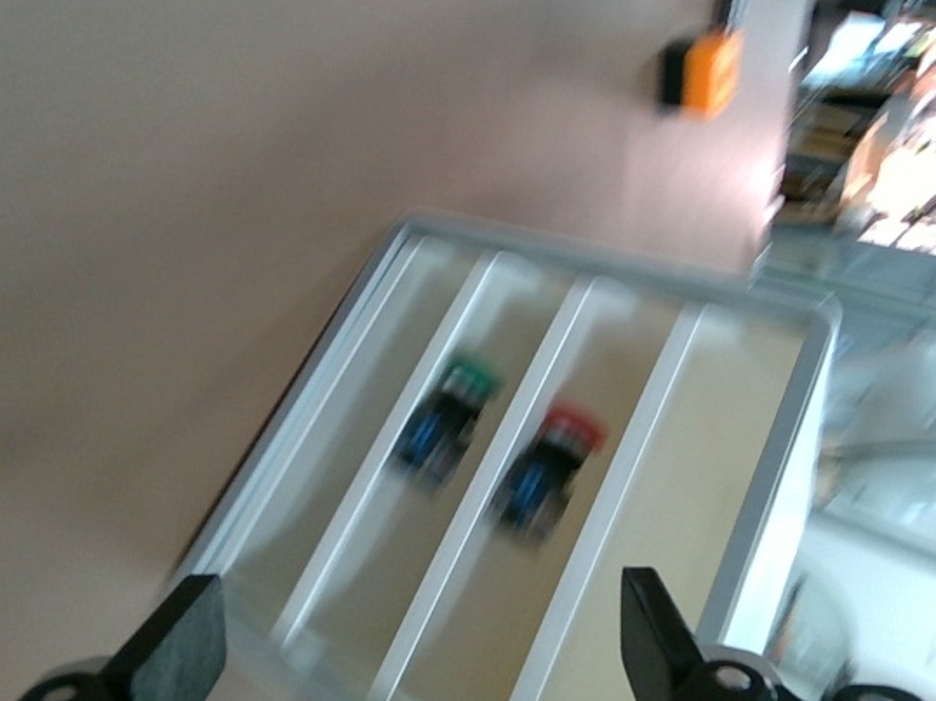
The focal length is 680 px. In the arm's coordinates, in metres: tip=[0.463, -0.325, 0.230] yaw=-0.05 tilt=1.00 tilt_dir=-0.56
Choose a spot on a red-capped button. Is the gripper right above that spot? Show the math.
Red-capped button: at (547, 461)
Where the gripper would land: (1, 325)
Offset right in the image ≈ 0.182 m
Offset up in the image ≈ -0.120 m
Image right, in the arm's axes = (cos(yaw), sin(yaw)) = (cos(-0.05), sin(-0.05)) = (0.999, -0.050)
Image up, in the arm's axes = (-sin(yaw), cos(yaw)) = (0.050, 0.999)
Move = offset right * image right + offset up * image up = 0.182 * (0.999, -0.050) + (-0.120) * (0.050, 0.999) = (0.176, -0.129) m
Goal = tip + move = (0.463, -0.325) + (0.176, -0.129) = (0.639, -0.454) m
Length of the move = sqrt(0.176^2 + (-0.129)^2) = 0.218 m
Lined up (within 0.02 m)? 0.218 >= 0.02, so no
